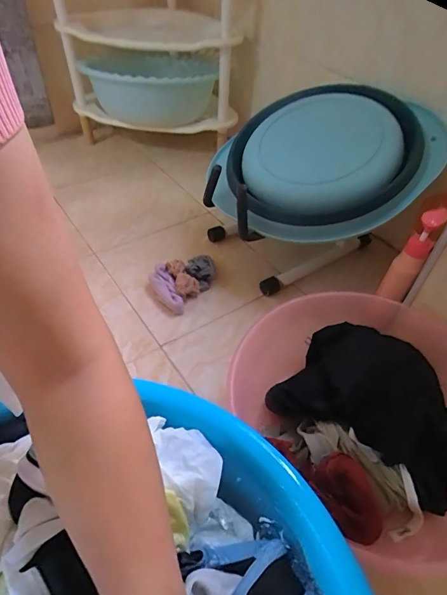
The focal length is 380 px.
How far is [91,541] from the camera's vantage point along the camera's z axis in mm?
246

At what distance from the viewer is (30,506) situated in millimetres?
295

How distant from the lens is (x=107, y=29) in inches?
44.05

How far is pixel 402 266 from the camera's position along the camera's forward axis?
59.9cm

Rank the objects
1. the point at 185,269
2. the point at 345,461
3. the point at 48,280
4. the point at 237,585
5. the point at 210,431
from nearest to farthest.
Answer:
the point at 48,280 → the point at 237,585 → the point at 210,431 → the point at 345,461 → the point at 185,269

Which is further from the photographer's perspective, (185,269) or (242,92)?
(242,92)

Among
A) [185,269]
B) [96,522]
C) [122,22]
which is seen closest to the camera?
[96,522]

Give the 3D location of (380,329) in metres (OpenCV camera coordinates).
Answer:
(0.239, 0.049, 0.579)

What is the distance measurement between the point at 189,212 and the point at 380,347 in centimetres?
55.4

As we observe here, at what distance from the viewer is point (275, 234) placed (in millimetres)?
652

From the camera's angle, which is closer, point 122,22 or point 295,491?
point 295,491

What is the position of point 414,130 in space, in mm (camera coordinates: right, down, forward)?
(313, -274, 626)

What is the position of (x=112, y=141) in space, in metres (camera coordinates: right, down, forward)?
(-0.347, -0.485, 1.186)

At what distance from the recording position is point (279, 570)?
314 mm

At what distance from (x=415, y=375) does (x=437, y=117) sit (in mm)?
438

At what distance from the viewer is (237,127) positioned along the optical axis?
1.06 metres

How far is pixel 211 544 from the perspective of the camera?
0.34 m

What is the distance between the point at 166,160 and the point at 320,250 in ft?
1.82

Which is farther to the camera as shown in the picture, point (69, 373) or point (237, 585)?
point (237, 585)

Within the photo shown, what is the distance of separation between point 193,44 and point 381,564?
3.629 feet

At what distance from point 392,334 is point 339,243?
1.124ft

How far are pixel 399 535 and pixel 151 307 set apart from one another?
0.51 metres

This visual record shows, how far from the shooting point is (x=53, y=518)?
29.1 cm
